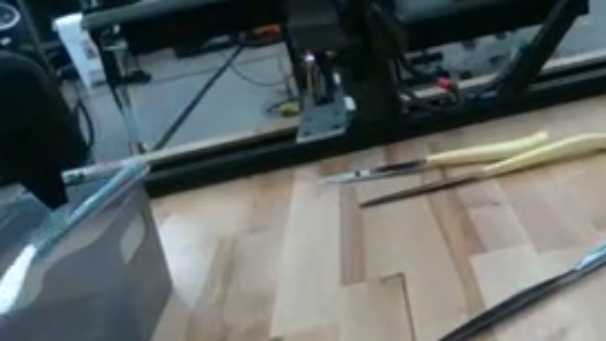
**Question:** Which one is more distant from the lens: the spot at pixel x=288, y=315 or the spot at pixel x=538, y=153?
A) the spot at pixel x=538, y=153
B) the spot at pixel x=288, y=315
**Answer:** A)

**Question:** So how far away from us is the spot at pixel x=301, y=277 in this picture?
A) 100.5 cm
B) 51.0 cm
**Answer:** B)

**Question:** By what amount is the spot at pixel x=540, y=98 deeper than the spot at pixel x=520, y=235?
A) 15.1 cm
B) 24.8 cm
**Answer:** B)

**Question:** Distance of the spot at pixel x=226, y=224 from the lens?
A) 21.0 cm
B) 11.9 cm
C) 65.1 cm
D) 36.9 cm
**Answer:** C)

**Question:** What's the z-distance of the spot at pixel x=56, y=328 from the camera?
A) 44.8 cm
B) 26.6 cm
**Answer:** A)

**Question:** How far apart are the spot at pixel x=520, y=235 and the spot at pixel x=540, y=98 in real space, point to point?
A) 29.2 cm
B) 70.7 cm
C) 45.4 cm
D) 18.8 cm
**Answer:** A)

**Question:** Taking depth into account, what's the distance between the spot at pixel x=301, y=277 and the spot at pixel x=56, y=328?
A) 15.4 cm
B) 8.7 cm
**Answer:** A)

